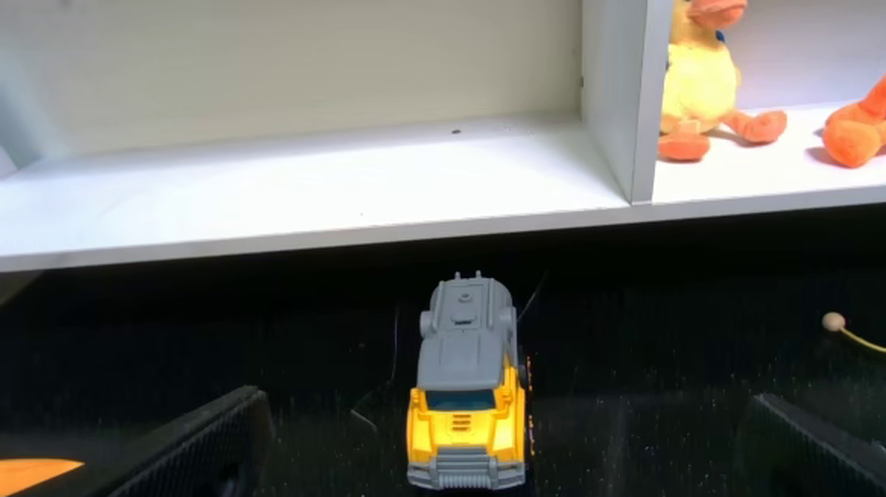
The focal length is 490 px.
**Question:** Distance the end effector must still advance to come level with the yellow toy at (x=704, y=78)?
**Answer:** 31 cm

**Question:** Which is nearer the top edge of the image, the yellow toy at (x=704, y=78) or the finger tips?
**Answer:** the yellow toy at (x=704, y=78)

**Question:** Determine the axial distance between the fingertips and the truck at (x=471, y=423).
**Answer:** 10 cm

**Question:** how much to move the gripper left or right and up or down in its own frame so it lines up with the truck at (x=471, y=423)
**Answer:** left by 1 cm / down by 9 cm

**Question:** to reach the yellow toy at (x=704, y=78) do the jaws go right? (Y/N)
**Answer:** Y

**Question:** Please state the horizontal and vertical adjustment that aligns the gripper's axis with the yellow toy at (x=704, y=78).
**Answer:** right by 14 cm / up by 4 cm

